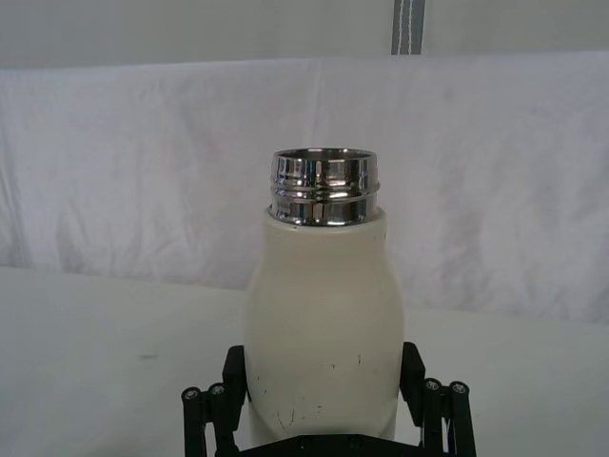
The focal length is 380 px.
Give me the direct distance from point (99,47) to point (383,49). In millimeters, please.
~611 mm
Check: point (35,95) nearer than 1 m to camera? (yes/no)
yes
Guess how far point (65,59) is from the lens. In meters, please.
~0.827 m
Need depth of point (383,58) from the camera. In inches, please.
~18.6 in
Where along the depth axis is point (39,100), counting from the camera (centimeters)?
~58.1 cm
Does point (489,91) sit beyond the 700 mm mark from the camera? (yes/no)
no
